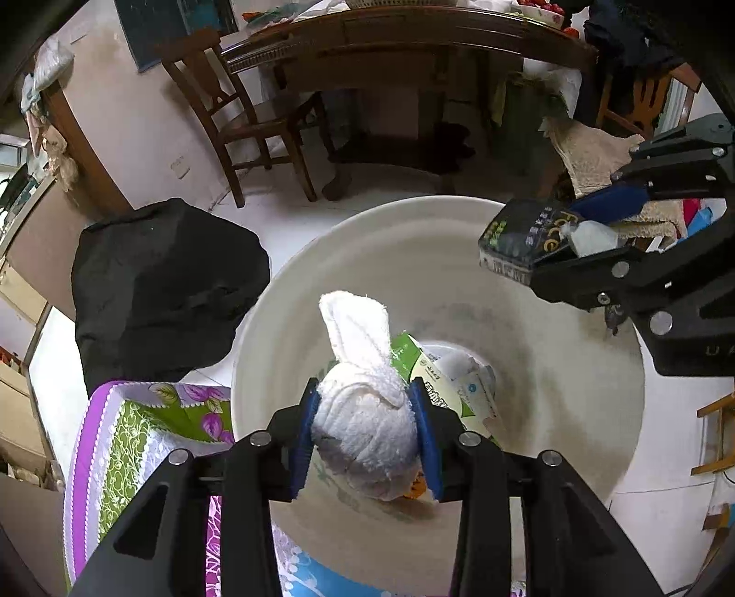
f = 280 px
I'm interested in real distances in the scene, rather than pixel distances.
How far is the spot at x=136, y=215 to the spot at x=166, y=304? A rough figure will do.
477 mm.

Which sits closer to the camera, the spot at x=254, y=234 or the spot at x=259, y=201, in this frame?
The spot at x=254, y=234.

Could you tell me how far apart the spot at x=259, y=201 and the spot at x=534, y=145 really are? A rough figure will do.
1212 mm.

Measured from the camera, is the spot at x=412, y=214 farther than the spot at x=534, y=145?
No.

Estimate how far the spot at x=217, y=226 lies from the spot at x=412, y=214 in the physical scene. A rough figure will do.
931 mm.

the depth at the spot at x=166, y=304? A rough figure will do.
670 mm.

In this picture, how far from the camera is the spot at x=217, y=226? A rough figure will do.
877 mm.

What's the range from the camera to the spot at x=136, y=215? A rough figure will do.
769 mm.

